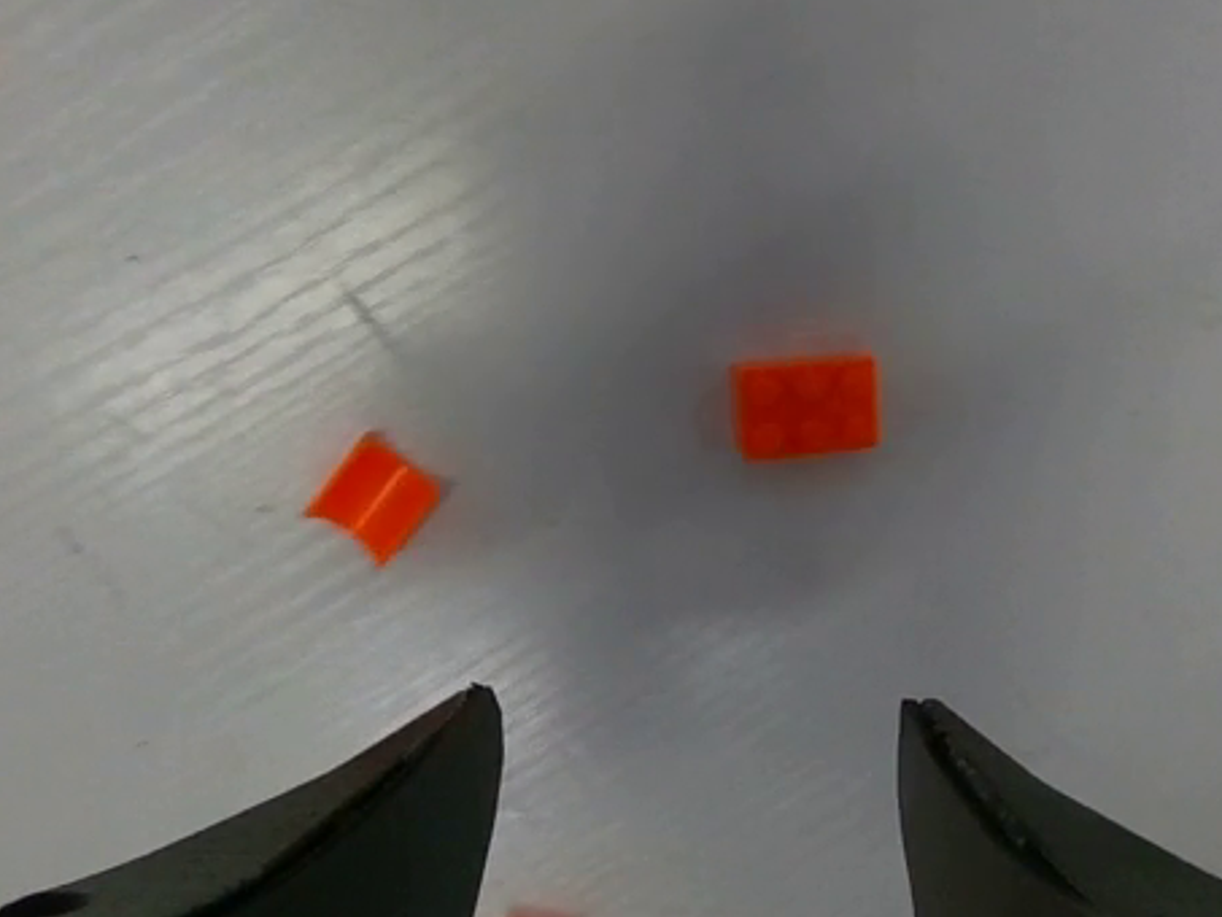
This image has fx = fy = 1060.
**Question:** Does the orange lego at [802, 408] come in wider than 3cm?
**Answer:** No.

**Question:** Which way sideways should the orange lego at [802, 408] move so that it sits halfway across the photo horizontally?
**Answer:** left

